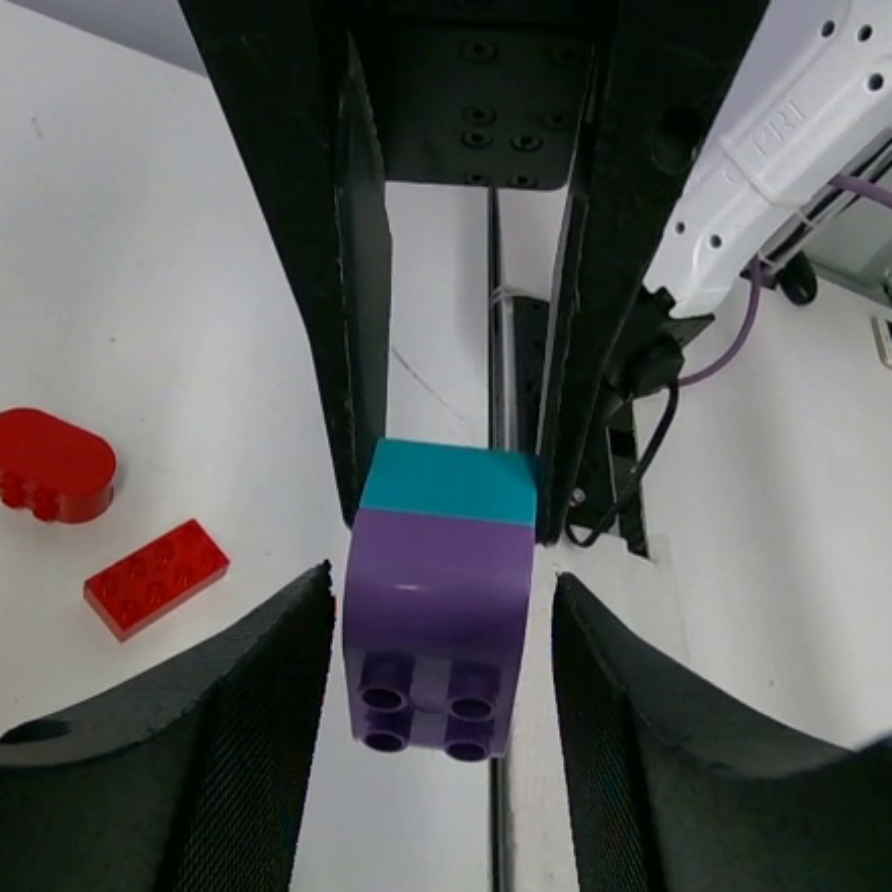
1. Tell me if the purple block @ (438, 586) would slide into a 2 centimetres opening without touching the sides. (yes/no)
No.
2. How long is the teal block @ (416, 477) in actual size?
3.0 centimetres.
